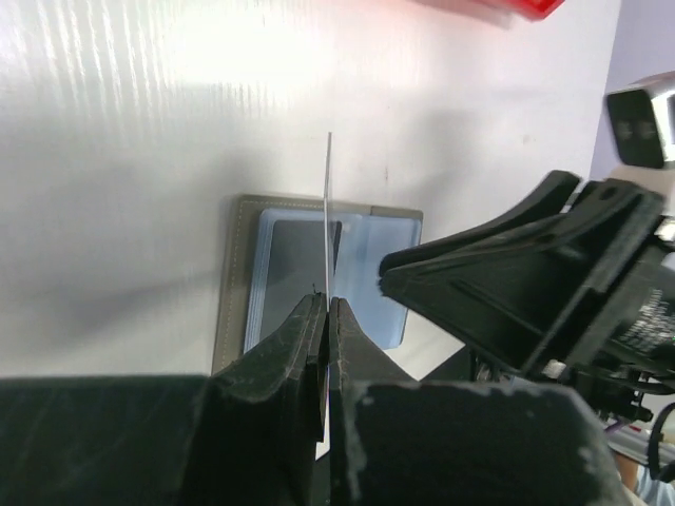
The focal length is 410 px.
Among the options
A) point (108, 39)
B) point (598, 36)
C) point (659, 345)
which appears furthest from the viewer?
point (598, 36)

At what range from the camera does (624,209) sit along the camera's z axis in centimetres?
17.8

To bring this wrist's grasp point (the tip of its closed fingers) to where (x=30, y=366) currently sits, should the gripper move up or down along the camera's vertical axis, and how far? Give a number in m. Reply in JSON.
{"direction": "down", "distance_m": 0.023}

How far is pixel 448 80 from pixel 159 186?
22.6cm

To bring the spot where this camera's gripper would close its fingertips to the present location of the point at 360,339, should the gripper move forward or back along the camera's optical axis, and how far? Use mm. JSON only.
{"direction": "back", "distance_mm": 52}

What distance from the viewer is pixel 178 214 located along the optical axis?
175 mm

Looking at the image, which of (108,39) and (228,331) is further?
(228,331)

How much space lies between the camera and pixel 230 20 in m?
0.173

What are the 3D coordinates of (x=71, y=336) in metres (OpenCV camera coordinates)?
(-0.103, 0.030, 0.155)

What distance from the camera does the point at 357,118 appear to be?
0.789ft

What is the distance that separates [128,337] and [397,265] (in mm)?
137

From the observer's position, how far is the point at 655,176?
0.640 ft

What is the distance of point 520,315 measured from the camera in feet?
0.645

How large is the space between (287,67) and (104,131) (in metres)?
0.090

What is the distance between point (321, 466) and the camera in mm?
62

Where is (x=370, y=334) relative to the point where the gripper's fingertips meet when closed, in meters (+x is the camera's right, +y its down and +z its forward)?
(0.024, 0.037, 0.136)

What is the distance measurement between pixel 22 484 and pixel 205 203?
163mm

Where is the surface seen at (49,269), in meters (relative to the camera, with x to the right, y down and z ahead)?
(-0.104, 0.004, 0.145)

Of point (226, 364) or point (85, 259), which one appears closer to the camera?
point (85, 259)

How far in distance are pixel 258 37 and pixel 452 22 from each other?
0.170 meters

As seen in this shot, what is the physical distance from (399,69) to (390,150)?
0.050 meters

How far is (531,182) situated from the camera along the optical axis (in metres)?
0.461

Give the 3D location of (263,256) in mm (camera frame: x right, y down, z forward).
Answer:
(-39, 0, 205)

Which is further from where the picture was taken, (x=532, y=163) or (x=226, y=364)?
(x=532, y=163)

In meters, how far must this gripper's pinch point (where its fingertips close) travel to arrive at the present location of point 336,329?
0.044

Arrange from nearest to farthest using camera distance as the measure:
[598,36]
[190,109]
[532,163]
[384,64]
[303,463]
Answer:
[303,463] < [190,109] < [384,64] < [532,163] < [598,36]

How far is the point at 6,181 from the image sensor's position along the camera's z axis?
13.1 centimetres
